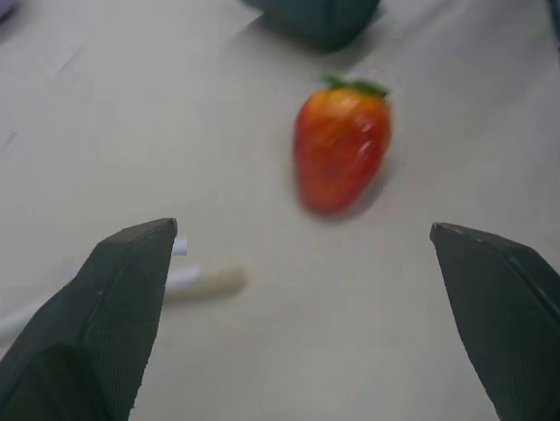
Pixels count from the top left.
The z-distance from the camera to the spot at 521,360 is 67 mm.
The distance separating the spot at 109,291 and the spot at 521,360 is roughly 73 mm.
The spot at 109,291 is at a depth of 64 mm.
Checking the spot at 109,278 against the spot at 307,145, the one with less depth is the spot at 109,278.
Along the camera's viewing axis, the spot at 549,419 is 61 mm out.
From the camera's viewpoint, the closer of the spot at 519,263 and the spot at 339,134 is the spot at 519,263.
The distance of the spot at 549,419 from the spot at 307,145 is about 190 mm.
